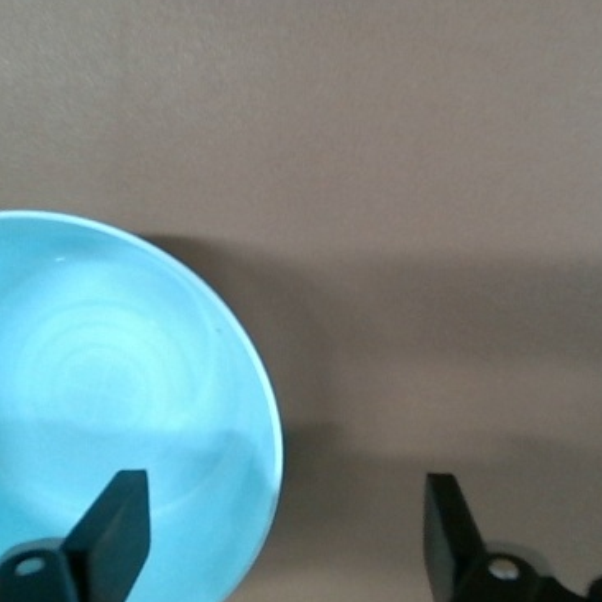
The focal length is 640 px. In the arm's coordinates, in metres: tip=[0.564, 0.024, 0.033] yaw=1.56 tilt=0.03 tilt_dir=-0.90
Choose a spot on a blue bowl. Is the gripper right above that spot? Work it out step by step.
Blue bowl: at (12, 357)
Going straight down, the gripper lands at: (300, 442)
Offset right in the image ~ -0.085 m
Offset up in the image ~ 0.030 m
Image right, in the arm's axes = (cos(yaw), sin(yaw)) = (cos(1.56), sin(1.56)) = (0.011, 1.000)
Image up, in the arm's axes = (-sin(yaw), cos(yaw)) = (-1.000, 0.011)
Move = offset right * image right + offset up * image up = -0.085 * (0.011, 1.000) + 0.030 * (-1.000, 0.011) = (-0.031, -0.085) m
New position = tip + move = (0.564, 0.024) + (-0.031, -0.085) = (0.533, -0.061) m
Length of the move = sqrt((-0.031)**2 + (-0.085)**2) = 0.090 m
Lined up (within 0.02 m)? 0.090 >= 0.02, so no
